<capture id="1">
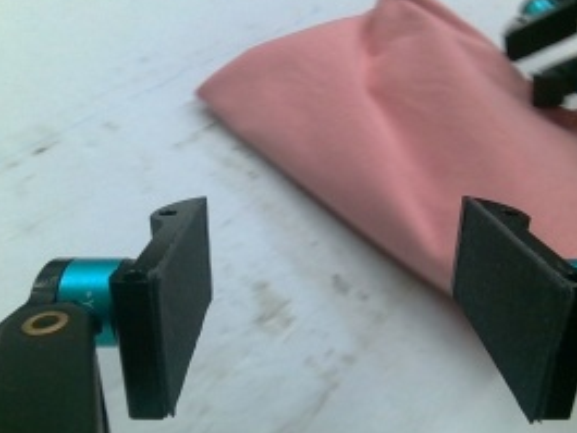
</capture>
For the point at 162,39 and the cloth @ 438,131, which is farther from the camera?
The point at 162,39.
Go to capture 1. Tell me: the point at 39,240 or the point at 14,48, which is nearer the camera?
The point at 39,240.
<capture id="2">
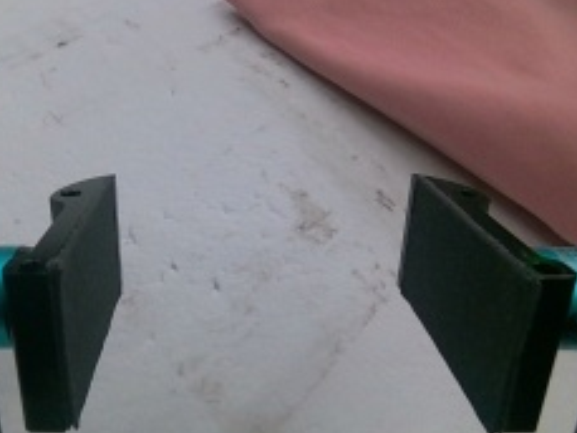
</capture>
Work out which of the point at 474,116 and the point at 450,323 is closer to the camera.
The point at 450,323.
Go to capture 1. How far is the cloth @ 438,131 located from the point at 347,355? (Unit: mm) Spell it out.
One hundred fifteen millimetres.
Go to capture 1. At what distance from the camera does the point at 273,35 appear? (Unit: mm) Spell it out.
Three hundred two millimetres.
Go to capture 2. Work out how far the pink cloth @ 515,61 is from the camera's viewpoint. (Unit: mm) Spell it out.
Two hundred twenty-eight millimetres.
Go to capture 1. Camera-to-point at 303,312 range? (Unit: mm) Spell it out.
One hundred seventy-seven millimetres.
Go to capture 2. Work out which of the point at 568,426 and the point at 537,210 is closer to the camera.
The point at 568,426.
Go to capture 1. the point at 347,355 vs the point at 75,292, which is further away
The point at 347,355.
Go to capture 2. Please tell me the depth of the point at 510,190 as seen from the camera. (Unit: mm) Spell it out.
Two hundred fourteen millimetres.
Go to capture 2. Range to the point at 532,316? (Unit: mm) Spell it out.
Seventy-eight millimetres.
